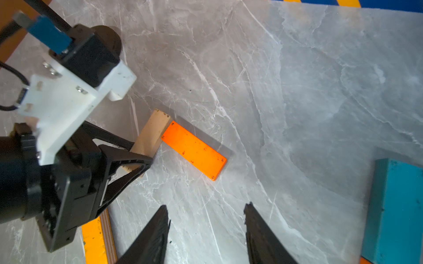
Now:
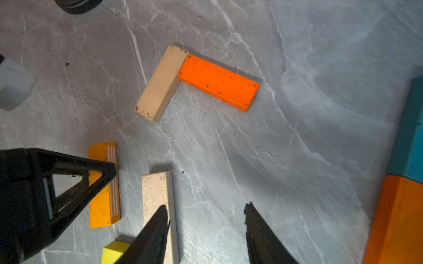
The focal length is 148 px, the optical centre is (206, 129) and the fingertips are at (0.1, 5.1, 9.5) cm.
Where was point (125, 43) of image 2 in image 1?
[125, 109]
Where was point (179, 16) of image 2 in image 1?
[172, 88]
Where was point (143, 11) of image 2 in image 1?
[142, 82]
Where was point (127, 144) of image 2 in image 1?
[120, 209]
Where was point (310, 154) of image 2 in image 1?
[289, 230]
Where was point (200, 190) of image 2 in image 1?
[186, 262]
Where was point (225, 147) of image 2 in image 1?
[210, 218]
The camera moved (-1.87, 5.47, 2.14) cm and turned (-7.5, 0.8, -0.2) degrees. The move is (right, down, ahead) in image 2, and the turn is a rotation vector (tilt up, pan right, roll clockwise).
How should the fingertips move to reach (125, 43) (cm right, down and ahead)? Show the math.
In image 1: (125, 109)
Lens distortion: small, but non-square pixels can throw off triangulation
Depth ~ 21.5 cm
Right of the camera ~ -11.9 cm
Down from the camera ~ -11.6 cm
Offset = (right, down, depth) - fingertips = (-11.9, -11.6, 21.5) - (0.1, 5.1, 9.5) = (-12.0, -16.7, 12.0) cm
Is that point where the fingertips would close? no
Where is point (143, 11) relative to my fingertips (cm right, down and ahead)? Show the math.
In image 1: (142, 82)
Lens distortion: small, but non-square pixels can throw off triangulation
Depth ~ 21.8 cm
Right of the camera ~ -9.4 cm
Down from the camera ~ -16.1 cm
Offset = (right, down, depth) - fingertips = (-9.4, -16.1, 21.8) - (0.1, 5.1, 9.5) = (-9.5, -21.2, 12.3) cm
Is that point where the fingertips would close? no
